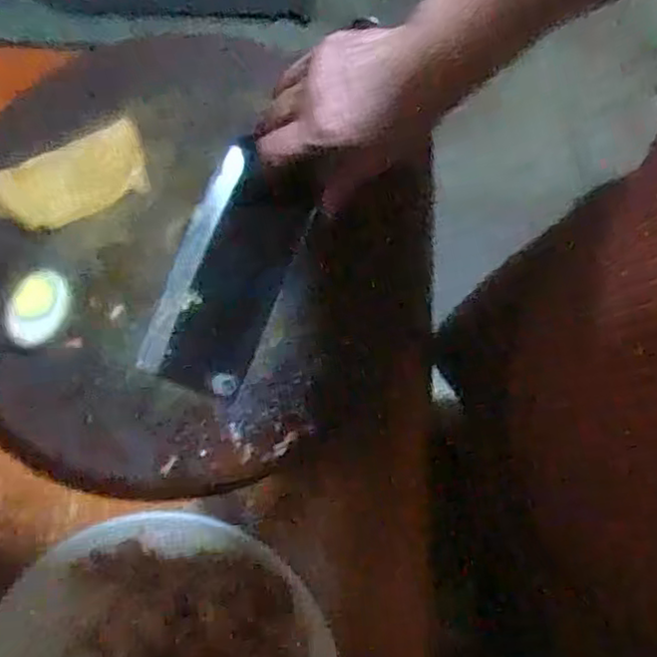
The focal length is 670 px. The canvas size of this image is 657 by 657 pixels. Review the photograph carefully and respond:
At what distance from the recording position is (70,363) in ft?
1.56

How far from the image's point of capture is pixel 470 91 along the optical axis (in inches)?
16.95

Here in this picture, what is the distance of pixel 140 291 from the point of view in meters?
0.49

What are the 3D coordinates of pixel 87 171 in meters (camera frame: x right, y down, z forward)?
(-0.186, -0.121, 0.512)

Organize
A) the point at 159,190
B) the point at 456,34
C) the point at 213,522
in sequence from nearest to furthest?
the point at 456,34
the point at 213,522
the point at 159,190

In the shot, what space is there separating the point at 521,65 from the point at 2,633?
496mm

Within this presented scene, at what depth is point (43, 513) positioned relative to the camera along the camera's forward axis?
483mm

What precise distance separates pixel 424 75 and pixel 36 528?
414 millimetres

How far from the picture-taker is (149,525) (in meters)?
0.46

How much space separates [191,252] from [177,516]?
191mm

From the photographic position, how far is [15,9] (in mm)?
540

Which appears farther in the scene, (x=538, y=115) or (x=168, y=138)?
(x=168, y=138)

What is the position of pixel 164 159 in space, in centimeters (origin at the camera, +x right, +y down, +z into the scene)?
(-12.6, -13.0, 51.2)

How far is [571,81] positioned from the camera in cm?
42.4

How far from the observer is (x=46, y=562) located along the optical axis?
0.45 meters

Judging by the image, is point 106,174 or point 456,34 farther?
point 106,174

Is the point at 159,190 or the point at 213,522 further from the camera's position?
the point at 159,190

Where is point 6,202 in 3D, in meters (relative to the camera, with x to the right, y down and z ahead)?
(-0.246, -0.096, 0.503)

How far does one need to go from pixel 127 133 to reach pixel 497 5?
0.903 feet

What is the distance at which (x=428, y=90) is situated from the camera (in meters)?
0.43

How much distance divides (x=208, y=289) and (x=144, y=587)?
0.691 feet

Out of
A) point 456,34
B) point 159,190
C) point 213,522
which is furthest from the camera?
point 159,190

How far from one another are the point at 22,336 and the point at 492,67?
357mm
